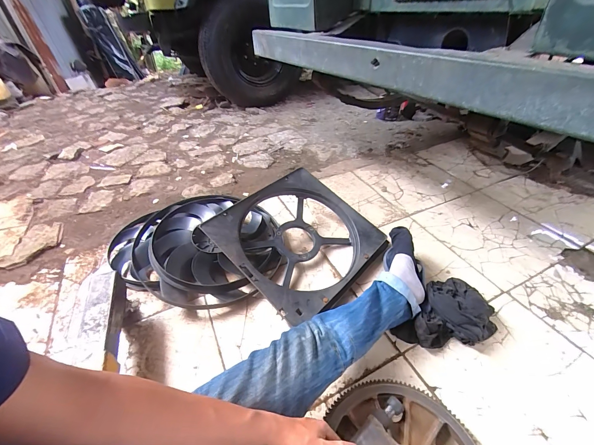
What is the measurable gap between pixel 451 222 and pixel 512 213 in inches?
9.82

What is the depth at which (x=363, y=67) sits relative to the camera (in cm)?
77.1

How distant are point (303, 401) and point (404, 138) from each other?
1.507 meters

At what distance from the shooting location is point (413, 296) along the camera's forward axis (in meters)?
0.713

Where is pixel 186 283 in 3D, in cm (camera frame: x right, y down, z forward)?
(-30.7, 16.9, 76.8)

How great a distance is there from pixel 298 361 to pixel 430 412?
1.020ft

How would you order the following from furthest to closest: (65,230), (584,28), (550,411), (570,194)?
(570,194)
(65,230)
(550,411)
(584,28)

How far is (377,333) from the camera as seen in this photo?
0.630 metres

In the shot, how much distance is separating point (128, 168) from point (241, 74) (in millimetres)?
993

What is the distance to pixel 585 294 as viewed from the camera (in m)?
0.802

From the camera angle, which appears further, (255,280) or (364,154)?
(364,154)

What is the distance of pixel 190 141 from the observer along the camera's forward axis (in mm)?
1669

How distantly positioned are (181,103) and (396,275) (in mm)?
2109

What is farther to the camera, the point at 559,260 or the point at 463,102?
the point at 559,260

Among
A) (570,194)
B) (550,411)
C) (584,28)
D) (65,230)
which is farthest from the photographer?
(570,194)

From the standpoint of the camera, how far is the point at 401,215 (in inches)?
43.50

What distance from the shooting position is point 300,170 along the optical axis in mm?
1049

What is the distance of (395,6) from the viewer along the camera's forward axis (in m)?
0.947

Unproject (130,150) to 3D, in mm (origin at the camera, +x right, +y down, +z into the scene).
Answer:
(-927, -402, 1529)

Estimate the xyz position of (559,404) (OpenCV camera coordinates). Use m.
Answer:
(0.565, 0.392, 0.595)

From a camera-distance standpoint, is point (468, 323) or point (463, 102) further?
point (468, 323)

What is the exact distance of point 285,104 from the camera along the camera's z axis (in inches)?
82.06

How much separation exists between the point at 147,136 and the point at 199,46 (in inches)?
25.36
